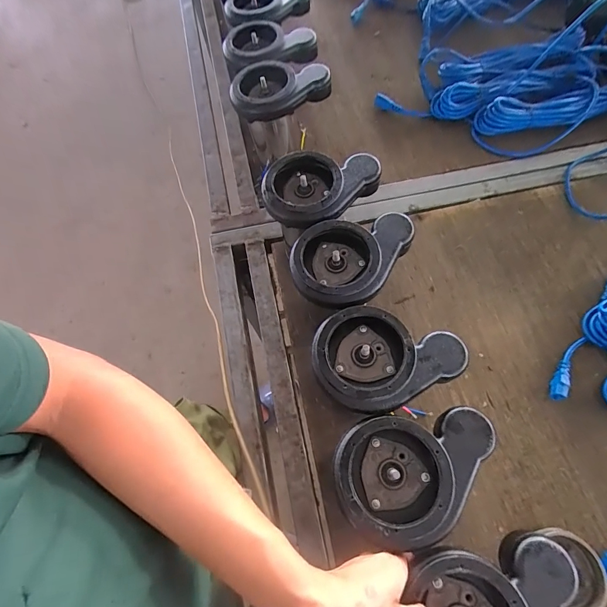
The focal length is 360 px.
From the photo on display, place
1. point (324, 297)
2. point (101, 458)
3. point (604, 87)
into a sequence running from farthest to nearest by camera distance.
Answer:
point (604, 87) > point (324, 297) > point (101, 458)

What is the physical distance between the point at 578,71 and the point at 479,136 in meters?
0.283

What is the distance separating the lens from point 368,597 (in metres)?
0.280

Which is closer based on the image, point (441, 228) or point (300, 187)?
point (300, 187)

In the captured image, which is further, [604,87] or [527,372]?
[604,87]

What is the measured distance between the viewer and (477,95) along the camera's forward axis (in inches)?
30.74

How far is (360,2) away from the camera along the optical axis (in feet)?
3.452

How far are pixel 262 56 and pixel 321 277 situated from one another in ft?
1.648

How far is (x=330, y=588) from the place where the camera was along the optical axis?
0.897ft

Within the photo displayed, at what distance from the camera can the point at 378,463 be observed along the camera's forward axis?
1.231 feet

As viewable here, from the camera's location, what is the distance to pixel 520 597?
0.306 metres

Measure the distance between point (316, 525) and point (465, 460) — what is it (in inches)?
9.82

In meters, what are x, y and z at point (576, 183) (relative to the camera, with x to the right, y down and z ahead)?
(0.549, -0.241, 0.723)

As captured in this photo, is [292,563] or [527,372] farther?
[527,372]

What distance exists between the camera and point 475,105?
0.790m

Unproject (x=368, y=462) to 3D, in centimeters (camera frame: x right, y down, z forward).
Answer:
(6.8, 16.7, 37.6)

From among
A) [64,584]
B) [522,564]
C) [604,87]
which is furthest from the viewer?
[604,87]

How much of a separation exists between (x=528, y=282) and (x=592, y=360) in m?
0.157

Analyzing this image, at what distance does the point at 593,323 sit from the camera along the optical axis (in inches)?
22.42

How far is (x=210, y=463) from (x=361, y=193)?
40.4 centimetres

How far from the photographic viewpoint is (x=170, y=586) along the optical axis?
28.2 centimetres

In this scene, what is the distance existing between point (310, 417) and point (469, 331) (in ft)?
0.985

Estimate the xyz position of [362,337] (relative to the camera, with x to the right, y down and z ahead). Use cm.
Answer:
(7.1, 4.1, 43.1)
